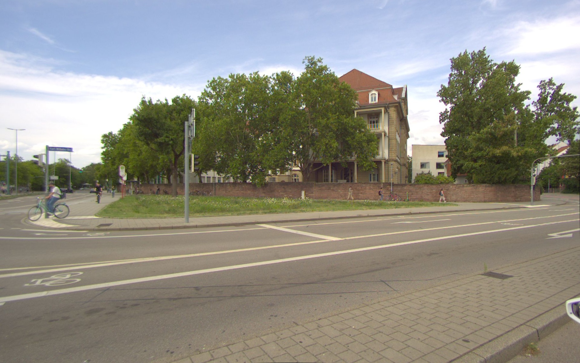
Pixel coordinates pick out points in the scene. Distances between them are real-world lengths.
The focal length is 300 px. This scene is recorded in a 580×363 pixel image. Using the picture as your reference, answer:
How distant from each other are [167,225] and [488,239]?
12.0m

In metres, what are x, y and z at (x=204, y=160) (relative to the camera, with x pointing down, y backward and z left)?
(-4.09, -54.75, 16.17)

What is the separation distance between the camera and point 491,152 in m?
39.0

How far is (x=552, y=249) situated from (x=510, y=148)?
37.7m

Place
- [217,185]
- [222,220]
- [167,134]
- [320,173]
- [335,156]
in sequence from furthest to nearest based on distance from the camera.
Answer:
[320,173]
[217,185]
[335,156]
[167,134]
[222,220]

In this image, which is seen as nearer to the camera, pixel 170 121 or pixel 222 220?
pixel 222 220

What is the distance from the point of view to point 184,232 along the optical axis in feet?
36.2

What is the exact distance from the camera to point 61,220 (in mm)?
13576

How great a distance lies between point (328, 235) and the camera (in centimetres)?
1036

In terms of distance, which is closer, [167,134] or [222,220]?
[222,220]

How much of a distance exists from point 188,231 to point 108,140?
63961 millimetres

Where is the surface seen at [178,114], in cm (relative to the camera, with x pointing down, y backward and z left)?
(-685, -3062, 1170)

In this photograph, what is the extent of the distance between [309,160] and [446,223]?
4020 centimetres

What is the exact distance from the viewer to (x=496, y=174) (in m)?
38.1

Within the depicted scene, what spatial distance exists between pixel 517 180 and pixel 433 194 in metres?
13.8

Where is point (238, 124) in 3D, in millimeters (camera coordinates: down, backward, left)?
(-9523, -49844, 8967)

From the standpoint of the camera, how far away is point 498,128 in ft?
124

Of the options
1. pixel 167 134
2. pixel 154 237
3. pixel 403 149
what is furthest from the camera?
pixel 403 149

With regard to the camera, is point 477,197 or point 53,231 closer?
point 53,231

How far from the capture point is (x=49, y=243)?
8.71m

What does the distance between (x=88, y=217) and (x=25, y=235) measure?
4435 mm

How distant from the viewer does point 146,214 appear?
15590mm

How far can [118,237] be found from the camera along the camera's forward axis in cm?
995
